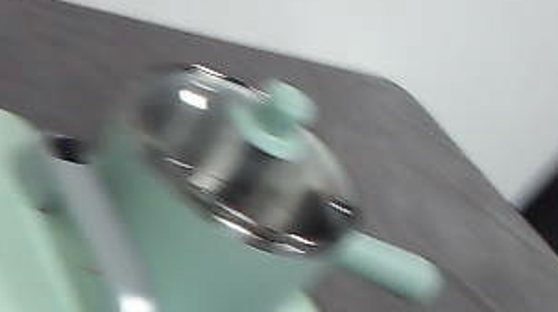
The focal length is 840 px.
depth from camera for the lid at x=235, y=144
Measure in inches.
I'd say 18.5 inches.
